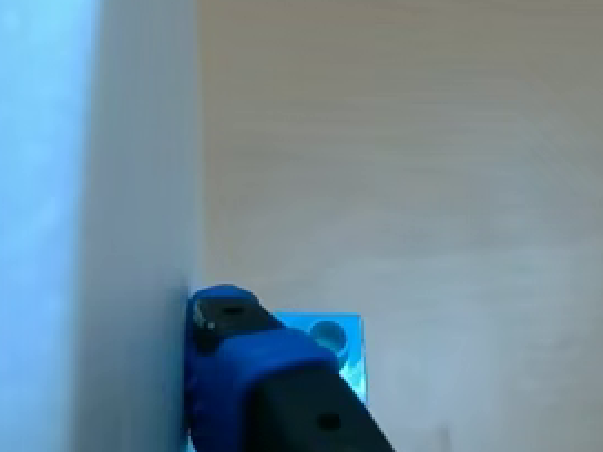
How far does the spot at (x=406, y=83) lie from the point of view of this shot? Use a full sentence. From the lens, the spot at (x=406, y=83) is about 260 mm away.
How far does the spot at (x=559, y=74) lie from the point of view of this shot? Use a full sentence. From the lens, the spot at (x=559, y=74) is about 266 mm away.
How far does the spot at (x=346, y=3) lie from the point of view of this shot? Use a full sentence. From the lens, the spot at (x=346, y=3) is about 276 mm away.
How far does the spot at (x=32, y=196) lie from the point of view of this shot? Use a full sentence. From the lens, the spot at (x=32, y=196) is about 62 mm away.
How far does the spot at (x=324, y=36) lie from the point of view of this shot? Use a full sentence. From the lens, the spot at (x=324, y=36) is about 268 mm away.
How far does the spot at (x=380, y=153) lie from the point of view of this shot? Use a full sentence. From the lens, the spot at (x=380, y=153) is about 246 mm away.
